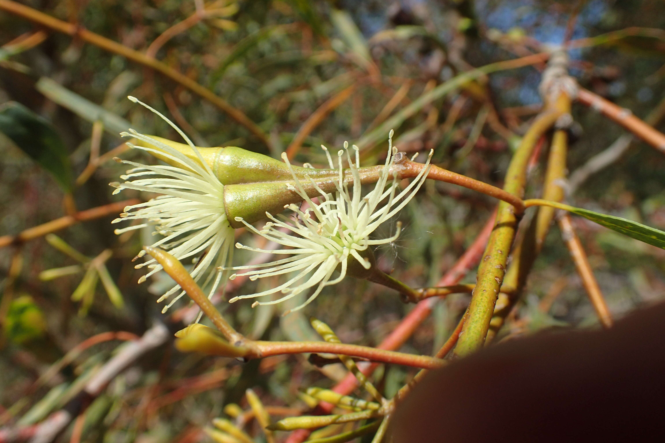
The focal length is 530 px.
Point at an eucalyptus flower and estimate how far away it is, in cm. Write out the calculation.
Position in the image: (179, 210)
Edge pixels: (133, 97), (213, 292)
Size in the image = √((213 − 133)² + (292 − 97)²) = 211 px
Real size ≈ 2.9 cm
Distance from the camera = focal length × real size ÷ size in the image = 530 × 2.9 ÷ 211 = 7.3 cm
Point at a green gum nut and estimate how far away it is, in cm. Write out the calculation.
Position in the image: (263, 179)
Edge pixels: (136, 143), (399, 175)
Size in the image = √((399 − 136)² + (175 − 143)²) = 265 px
Real size ≈ 3.1 cm
Distance from the camera = focal length × real size ÷ size in the image = 530 × 3.1 ÷ 265 = 6.2 cm
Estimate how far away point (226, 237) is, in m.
0.07
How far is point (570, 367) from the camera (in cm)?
4.0
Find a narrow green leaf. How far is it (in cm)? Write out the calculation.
Position in the image: (81, 106)
Edge pixels: (37, 82), (126, 130)
Size in the image = √((126 − 37)² + (130 − 82)²) = 101 px
Real size ≈ 2.3 cm
Distance from the camera = focal length × real size ÷ size in the image = 530 × 2.3 ÷ 101 = 12.1 cm
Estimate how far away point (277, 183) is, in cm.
6.2
